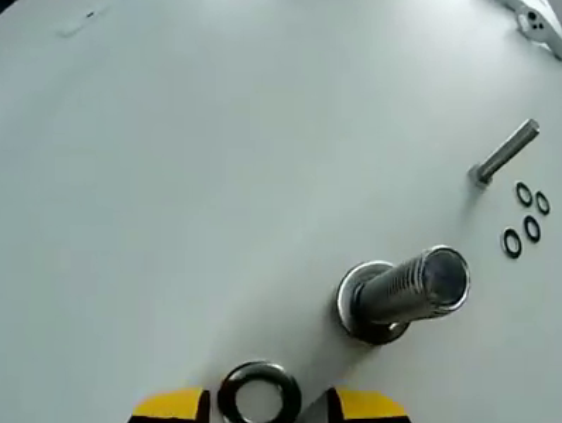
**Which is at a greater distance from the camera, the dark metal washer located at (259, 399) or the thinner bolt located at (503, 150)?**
The thinner bolt, I'd say.

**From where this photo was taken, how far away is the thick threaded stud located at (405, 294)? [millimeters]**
About 78 mm.

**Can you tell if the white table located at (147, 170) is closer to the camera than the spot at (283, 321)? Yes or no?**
no

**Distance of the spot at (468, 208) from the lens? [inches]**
Somewhere near 6.1 in.

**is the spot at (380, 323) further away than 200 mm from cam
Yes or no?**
no

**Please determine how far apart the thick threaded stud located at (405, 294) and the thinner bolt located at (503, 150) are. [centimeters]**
Close to 12.1 cm.

